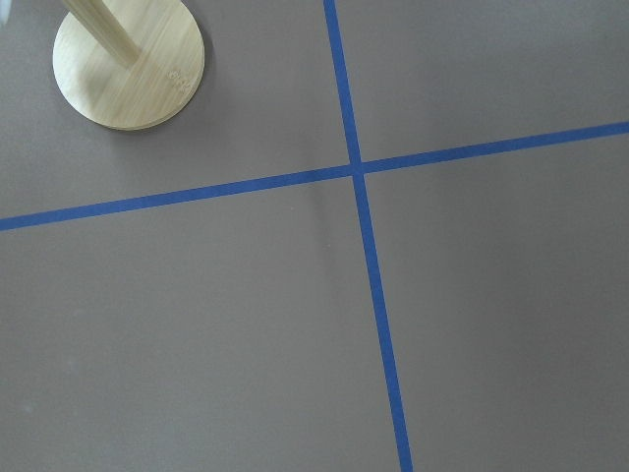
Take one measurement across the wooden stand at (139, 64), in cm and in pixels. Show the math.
Physical size ≈ 12.6 cm
Endpoints: (53, 64), (203, 64)
Size in the image = 203 - 53 = 150 px
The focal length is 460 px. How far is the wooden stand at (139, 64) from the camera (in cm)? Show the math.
Distance = focal length · physical size / size in the image = 460 · 12.6 / 150 = 38.6 cm
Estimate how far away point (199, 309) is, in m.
0.384
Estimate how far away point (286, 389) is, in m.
0.380
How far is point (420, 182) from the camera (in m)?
0.391
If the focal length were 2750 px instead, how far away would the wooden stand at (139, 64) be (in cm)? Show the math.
Distance = focal length · physical size / size in the image = 2750 · 12.6 / 150 = 231.0 cm
